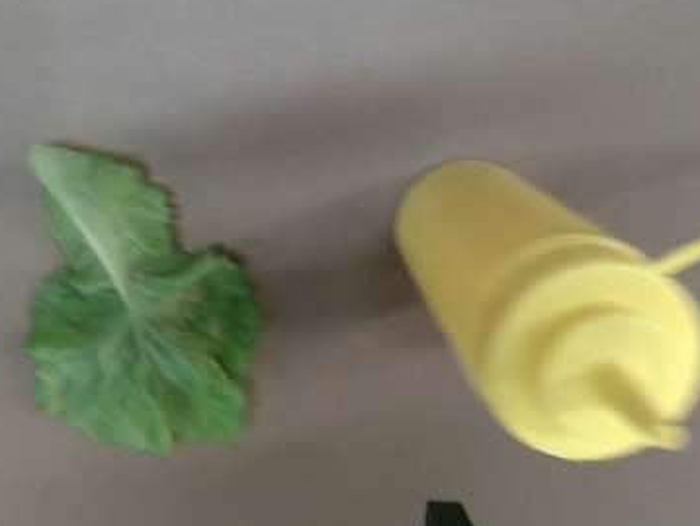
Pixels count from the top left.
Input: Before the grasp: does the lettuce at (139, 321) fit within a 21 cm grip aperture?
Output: Yes
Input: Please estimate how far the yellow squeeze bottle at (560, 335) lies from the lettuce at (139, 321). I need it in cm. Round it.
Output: 21 cm
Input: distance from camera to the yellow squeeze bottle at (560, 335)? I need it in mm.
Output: 202 mm
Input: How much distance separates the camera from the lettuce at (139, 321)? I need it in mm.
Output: 365 mm
